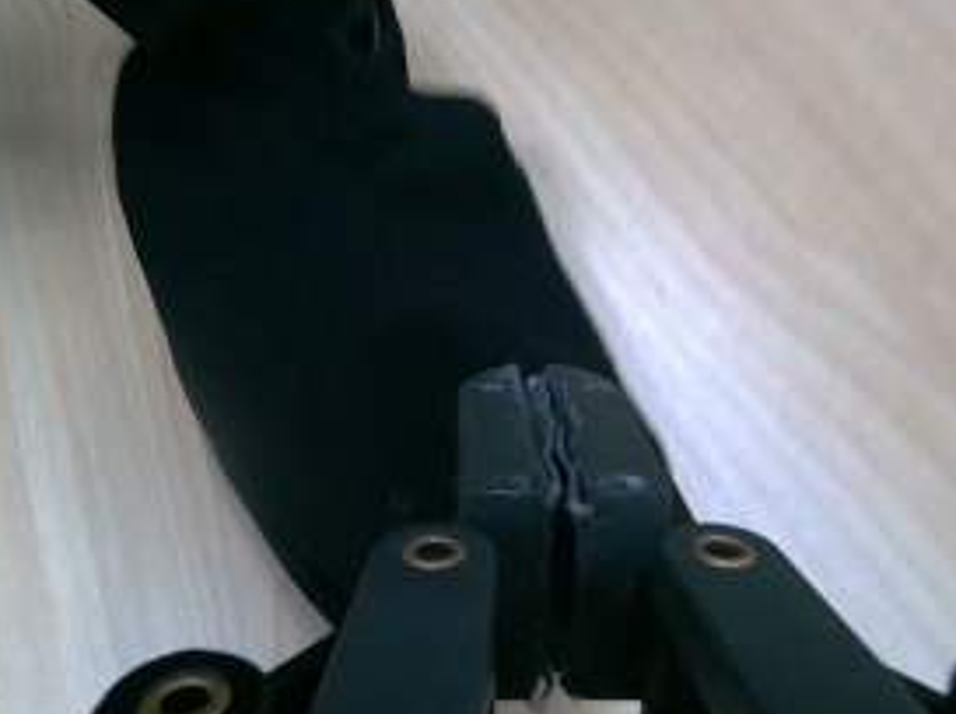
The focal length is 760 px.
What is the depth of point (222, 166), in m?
0.191
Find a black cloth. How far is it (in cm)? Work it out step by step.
Position in the image: (355, 278)
Edges: (177, 365), (527, 190)
Size in the image = √((527 − 177)² + (365 − 190)²) = 391 px
Physical size ≈ 8.8 cm
Distance from the camera = focal length × physical size / size in the image = 760 × 8.8 / 391 = 17.1 cm
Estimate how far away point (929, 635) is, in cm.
12.6
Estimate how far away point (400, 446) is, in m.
0.146
